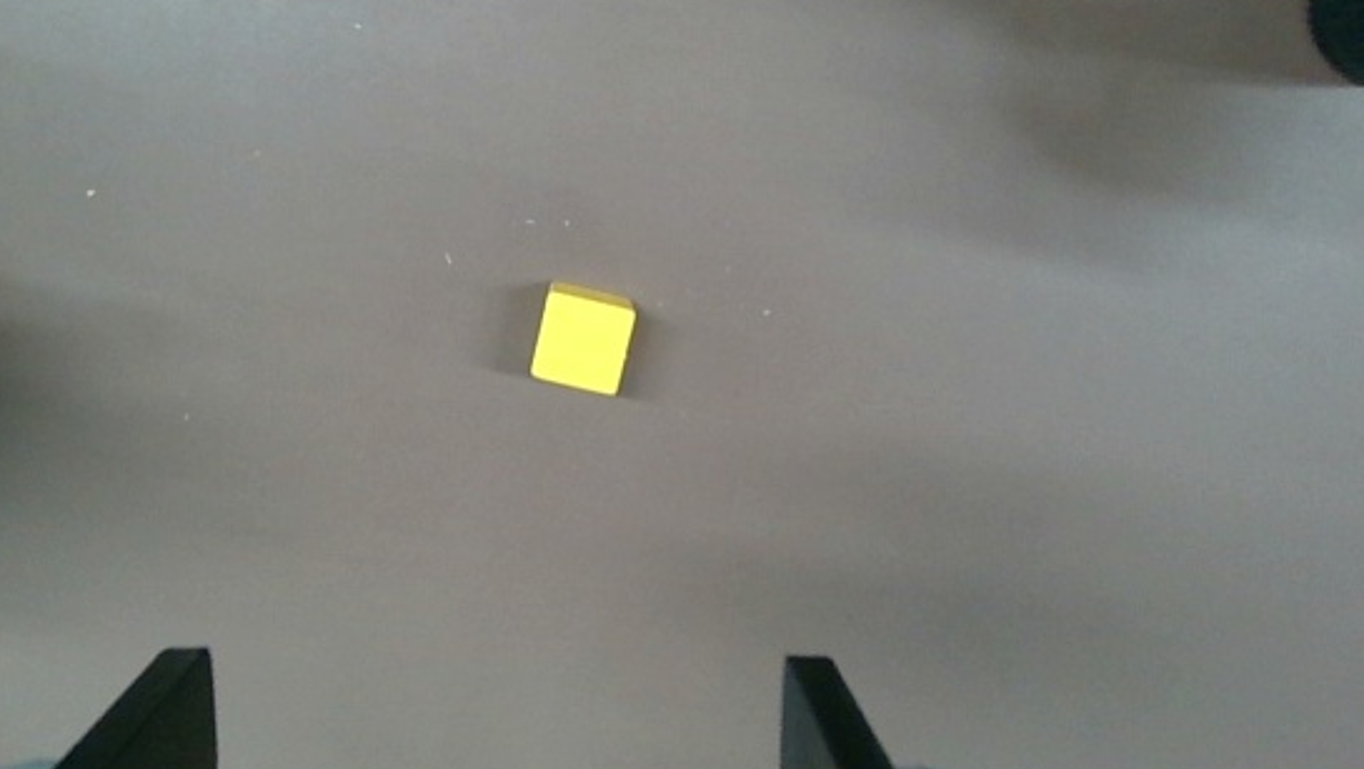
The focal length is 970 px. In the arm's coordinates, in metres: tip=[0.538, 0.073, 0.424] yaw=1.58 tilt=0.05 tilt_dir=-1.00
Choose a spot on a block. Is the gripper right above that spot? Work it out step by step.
Block: pixel (584, 339)
Going straight down, the gripper lands at: (574, 334)
Gap right in the image ≈ 0.005 m
Gap up in the image ≈ -0.003 m
Image right, in the arm's axes = (cos(yaw), sin(yaw)) = (cos(1.58), sin(1.58)) = (-0.009, 1.000)
Image up, in the arm's axes = (-sin(yaw), cos(yaw)) = (-1.000, -0.009)
Move = gap right × image right + gap up × image up = 0.005 × (-0.009, 1.000) + (-0.003) × (-1.000, -0.009) = (0.003, 0.005) m
Goal = tip + move = (0.538, 0.073) + (0.003, 0.005) = (0.541, 0.078) m
Distance to move = √(0.003² + 0.005²) = 0.006 m
Lined up (within 0.02 m)? 0.006 < 0.02, so yes
